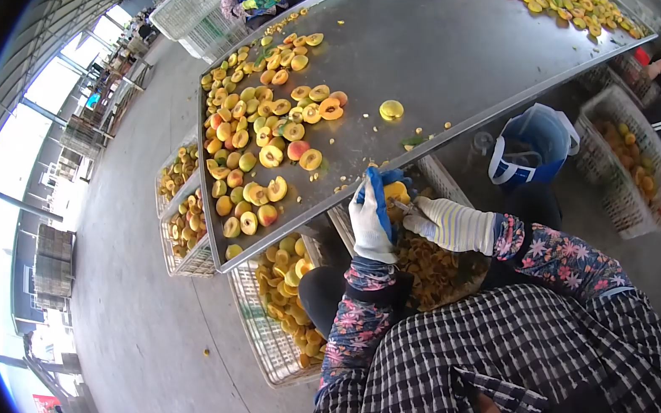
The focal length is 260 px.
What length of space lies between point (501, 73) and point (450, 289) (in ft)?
2.33

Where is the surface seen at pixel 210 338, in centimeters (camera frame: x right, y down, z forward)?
(-71.3, 73.5, 123.5)

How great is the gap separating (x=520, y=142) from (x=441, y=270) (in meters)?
0.56

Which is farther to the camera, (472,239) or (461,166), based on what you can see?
(461,166)

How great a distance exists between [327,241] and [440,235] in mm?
600

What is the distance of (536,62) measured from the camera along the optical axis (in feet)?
1.75

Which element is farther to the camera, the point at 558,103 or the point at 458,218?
the point at 558,103

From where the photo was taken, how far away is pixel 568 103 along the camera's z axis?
74.0 centimetres

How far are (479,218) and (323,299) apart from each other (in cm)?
31.5

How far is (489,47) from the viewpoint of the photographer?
2.018ft

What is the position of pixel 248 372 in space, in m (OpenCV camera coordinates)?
(-0.446, 0.824, 1.080)

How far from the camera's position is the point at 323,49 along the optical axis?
90.9 centimetres

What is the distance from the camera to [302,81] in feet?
2.88

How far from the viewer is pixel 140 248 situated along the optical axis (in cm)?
193.1

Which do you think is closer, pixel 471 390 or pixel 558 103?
pixel 471 390

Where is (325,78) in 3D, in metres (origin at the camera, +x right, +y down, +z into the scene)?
(-0.029, -0.440, 0.823)

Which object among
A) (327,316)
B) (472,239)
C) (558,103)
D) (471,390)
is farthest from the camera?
(558,103)

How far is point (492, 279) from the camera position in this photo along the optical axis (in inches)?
18.60

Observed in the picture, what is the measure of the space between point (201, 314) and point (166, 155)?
5.179 ft

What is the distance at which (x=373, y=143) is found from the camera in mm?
658

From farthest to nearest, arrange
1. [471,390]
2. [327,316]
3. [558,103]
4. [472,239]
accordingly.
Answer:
[558,103]
[327,316]
[472,239]
[471,390]

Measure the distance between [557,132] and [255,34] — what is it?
1.48m

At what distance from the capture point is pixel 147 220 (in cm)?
198.5
